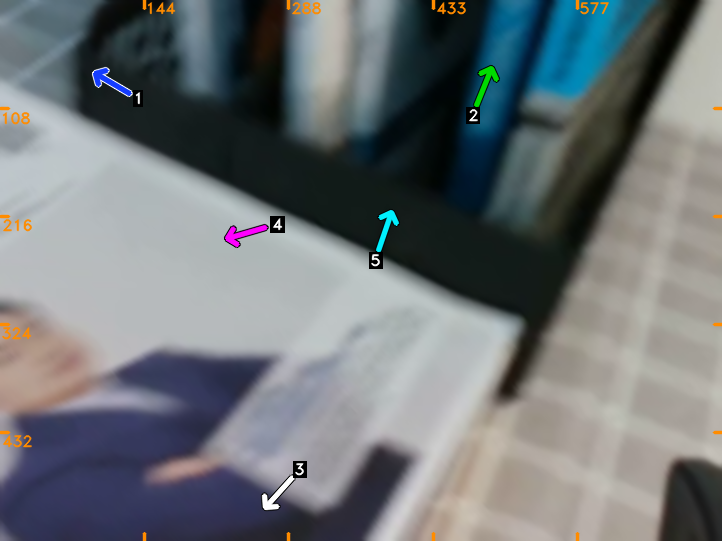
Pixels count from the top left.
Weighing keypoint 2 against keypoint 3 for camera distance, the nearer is keypoint 3.
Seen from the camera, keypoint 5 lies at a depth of 37.6 cm.
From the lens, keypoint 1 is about 40.8 cm away.
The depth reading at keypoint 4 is 39.3 cm.
